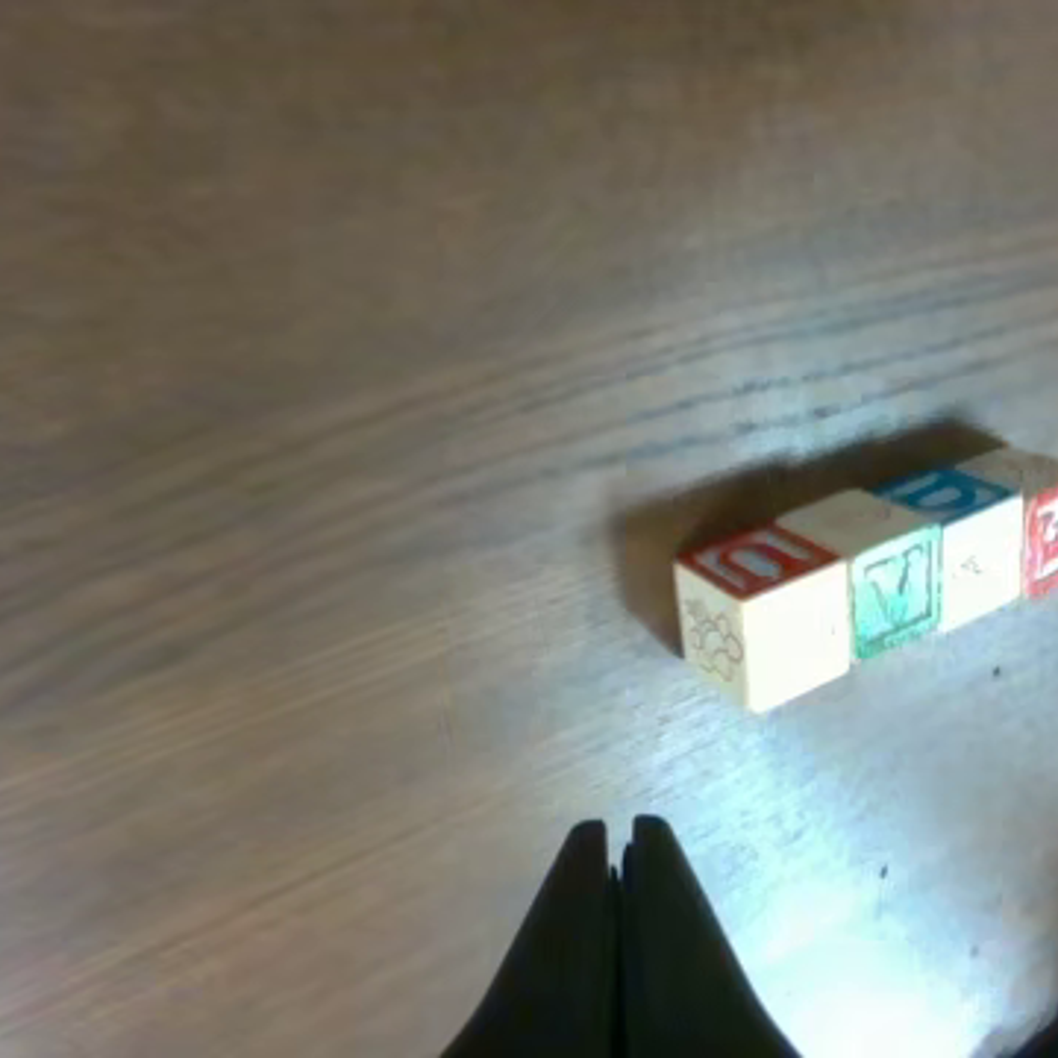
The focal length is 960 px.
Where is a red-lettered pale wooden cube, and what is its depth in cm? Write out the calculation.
Location: (759, 583)
Edge pixels: (682, 646), (847, 591)
Size in the image = √((847 - 682)² + (646 - 591)²) = 174 px
Real size ≈ 4.3 cm
Depth = focal length · real size / size in the image = 960 · 4.3 / 174 = 23.7 cm
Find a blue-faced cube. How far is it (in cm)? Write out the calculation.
Location: (968, 504)
Edge pixels: (938, 472), (999, 605)
Size in the image = √((999 - 938)² + (605 - 472)²) = 146 px
Real size ≈ 3.9 cm
Depth = focal length · real size / size in the image = 960 · 3.9 / 146 = 25.6 cm
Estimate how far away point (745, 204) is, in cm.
21.4
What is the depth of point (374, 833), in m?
0.21
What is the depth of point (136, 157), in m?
0.15
